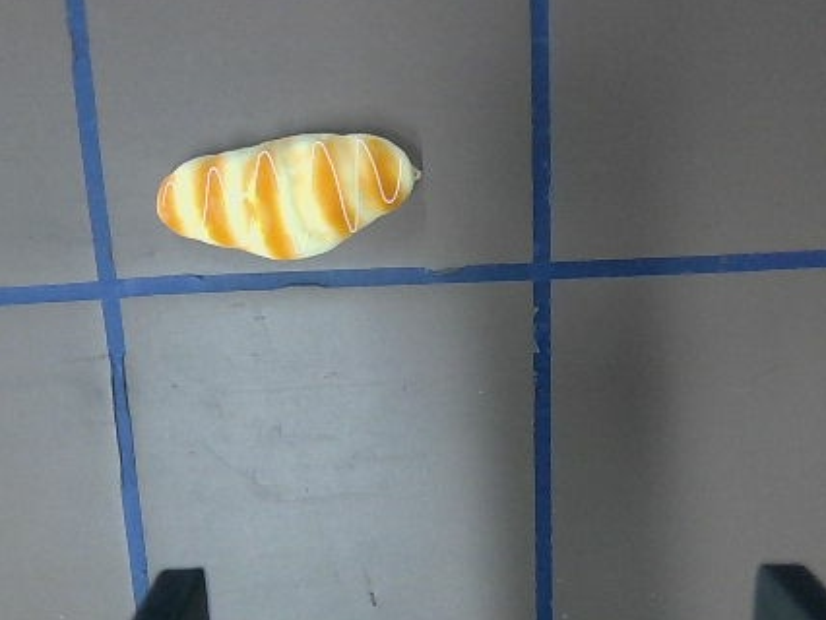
Q: Work out how far the striped bread roll is from the camera's viewpoint. Answer in metres.
A: 0.461
Q: longest dimension the striped bread roll
Answer in metres.
A: 0.138
Q: Confirm or deny: the striped bread roll is wider than 0.1 m. Answer yes or no.
A: no
